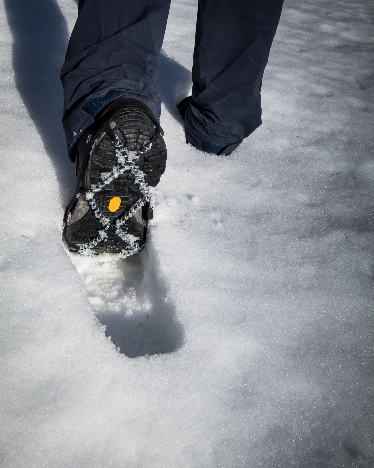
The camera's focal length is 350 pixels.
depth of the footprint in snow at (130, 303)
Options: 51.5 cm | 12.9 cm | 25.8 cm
51.5 cm
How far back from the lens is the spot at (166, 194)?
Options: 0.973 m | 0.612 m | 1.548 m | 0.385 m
0.612 m
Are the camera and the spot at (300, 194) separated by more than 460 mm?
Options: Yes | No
Yes
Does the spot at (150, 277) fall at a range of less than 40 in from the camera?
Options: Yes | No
Yes
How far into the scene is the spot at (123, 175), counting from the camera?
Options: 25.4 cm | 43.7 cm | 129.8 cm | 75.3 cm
43.7 cm
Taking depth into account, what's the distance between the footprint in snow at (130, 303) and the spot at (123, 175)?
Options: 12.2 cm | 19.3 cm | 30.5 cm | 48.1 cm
19.3 cm
